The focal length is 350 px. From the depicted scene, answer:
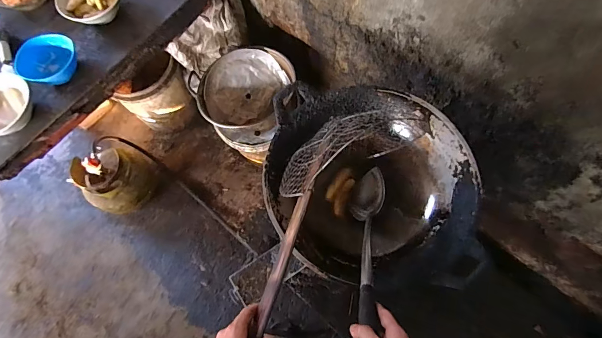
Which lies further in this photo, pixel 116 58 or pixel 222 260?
pixel 222 260

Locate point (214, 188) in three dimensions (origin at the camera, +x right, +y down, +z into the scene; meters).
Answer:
(-0.404, 0.093, 1.663)

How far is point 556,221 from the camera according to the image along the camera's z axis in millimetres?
1134

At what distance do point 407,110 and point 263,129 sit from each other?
21.05 inches

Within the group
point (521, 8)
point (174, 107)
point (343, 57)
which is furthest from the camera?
point (174, 107)

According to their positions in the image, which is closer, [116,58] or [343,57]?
[116,58]

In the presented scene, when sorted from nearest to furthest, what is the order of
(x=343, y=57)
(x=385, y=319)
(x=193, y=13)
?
(x=385, y=319)
(x=193, y=13)
(x=343, y=57)

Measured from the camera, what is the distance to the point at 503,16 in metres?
0.707

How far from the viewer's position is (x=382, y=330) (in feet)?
1.648

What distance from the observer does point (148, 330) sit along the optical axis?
1.493 meters

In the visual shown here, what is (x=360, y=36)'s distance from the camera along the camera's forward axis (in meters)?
1.071

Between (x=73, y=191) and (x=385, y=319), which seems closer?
(x=385, y=319)

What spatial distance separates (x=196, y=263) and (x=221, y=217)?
0.730 feet

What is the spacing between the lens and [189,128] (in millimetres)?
1826

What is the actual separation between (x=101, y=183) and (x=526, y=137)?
4.893 feet

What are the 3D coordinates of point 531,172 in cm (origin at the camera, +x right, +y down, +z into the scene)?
(65.3, 1.1, 100.5)

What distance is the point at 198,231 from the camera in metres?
1.622

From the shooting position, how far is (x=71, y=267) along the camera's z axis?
1620mm

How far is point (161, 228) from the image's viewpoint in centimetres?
164.4

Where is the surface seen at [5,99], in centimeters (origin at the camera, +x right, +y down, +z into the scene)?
(-72.6, -17.0, 87.2)

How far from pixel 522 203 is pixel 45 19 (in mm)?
1577

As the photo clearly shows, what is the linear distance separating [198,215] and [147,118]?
19.94 inches

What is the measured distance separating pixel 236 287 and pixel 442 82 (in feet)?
2.525
